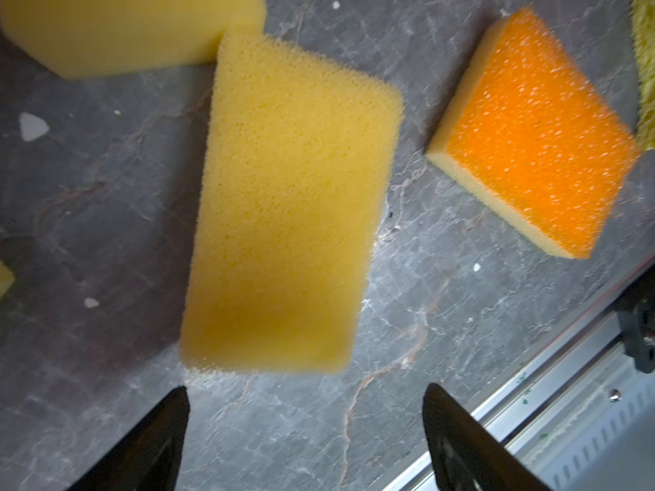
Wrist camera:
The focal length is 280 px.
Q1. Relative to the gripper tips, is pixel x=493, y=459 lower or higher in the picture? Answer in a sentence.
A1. In the picture, pixel x=493, y=459 appears lower than the gripper tips.

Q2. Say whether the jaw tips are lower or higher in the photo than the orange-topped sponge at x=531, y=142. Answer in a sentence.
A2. The jaw tips are lower in the photo.

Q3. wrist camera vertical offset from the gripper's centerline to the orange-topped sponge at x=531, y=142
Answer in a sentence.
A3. Viewed through the wrist-mounted camera, the orange-topped sponge at x=531, y=142 is displaced vertically from the gripper's boresight by 6.8 centimetres up.

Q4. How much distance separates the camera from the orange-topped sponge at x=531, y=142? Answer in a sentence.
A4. The distance from the camera to the orange-topped sponge at x=531, y=142 comes out to 13.5 centimetres.

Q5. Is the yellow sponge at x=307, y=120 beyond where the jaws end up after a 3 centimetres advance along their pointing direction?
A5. yes

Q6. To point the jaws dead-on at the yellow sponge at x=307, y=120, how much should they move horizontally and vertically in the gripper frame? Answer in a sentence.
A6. Getting the TCP in line with the yellow sponge at x=307, y=120 takes 0.1 centimetres right and 8.0 centimetres up.

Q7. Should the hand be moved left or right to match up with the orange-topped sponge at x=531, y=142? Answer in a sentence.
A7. Relative to my fingers, the orange-topped sponge at x=531, y=142 is on my right.

